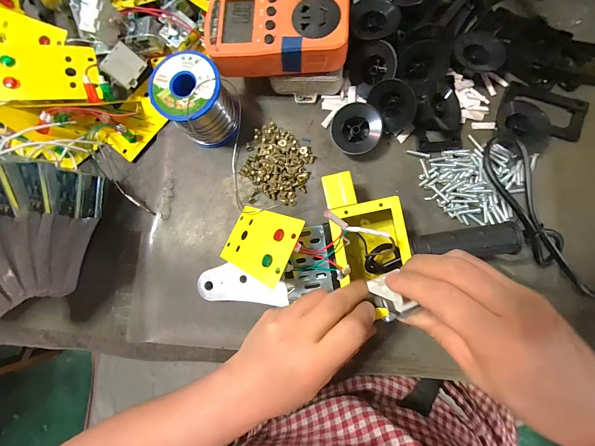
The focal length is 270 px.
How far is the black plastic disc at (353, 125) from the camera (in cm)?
27.0
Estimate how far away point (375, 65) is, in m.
0.257
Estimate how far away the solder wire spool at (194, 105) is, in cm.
26.5
